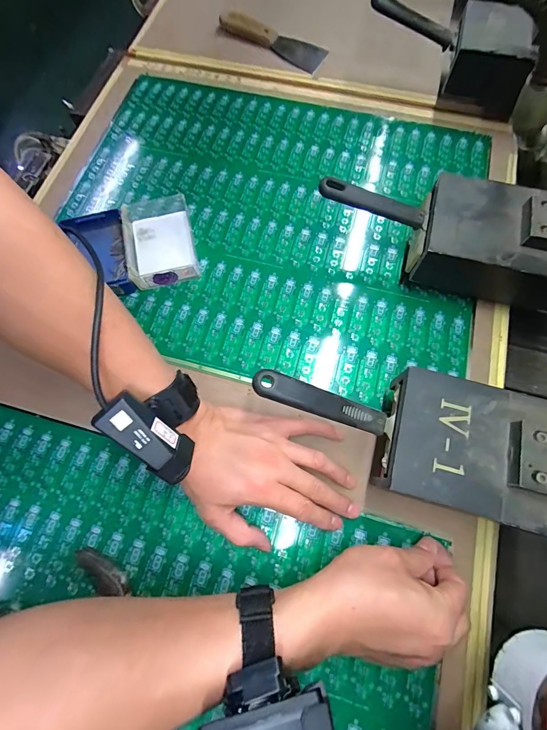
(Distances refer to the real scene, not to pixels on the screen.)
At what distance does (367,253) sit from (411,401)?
0.22 metres

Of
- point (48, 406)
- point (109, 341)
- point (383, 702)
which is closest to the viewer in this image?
point (109, 341)

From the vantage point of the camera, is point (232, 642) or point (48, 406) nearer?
point (232, 642)

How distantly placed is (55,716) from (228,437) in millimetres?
189

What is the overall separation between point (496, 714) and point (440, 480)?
0.475 feet

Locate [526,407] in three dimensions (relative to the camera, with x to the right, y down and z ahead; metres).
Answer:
(0.209, 0.035, 0.275)

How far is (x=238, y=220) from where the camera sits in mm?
440

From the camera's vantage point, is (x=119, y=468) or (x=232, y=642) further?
(x=119, y=468)

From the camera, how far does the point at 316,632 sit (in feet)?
0.74

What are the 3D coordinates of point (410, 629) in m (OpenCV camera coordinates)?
(0.094, 0.181, 0.232)

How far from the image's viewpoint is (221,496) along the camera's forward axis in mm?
292

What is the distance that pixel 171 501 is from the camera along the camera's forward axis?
13.27 inches

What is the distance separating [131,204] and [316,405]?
1.257 ft

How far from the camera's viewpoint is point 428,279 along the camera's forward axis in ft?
1.20

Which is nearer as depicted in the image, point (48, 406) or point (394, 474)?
point (394, 474)

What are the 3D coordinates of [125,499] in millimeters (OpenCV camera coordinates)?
(-149, 135, 339)

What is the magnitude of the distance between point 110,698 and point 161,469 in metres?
0.12

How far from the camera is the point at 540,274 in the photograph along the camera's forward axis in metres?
0.31

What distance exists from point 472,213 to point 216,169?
338 mm

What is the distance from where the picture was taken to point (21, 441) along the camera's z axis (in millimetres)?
360

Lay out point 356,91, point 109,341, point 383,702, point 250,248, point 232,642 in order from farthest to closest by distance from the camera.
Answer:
point 356,91 → point 250,248 → point 383,702 → point 109,341 → point 232,642

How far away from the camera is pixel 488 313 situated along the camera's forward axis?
38.3cm

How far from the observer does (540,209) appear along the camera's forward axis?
0.32 meters
